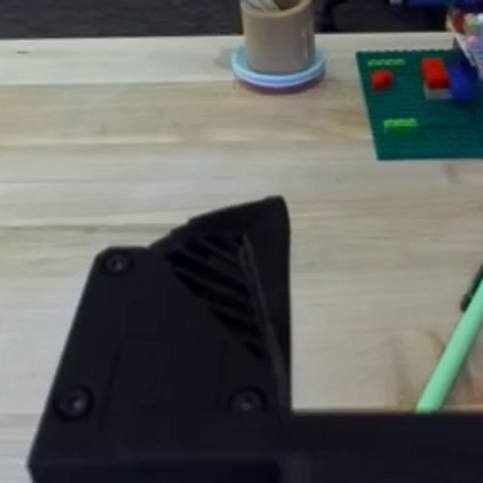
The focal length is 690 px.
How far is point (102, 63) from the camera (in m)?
0.619
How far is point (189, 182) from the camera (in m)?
0.478
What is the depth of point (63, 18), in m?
2.774
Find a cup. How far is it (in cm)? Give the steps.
Pixel: (277, 31)
Opposite edges: (243, 27), (312, 27)
Span in pixels = 312 - 243 = 69 px
Actual span ≈ 5.5 cm
Depth = focal length · actual span / span in pixels = 690 · 5.5 / 69 = 55.0 cm
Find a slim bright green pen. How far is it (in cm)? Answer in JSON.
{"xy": [480, 298], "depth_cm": 37.5}
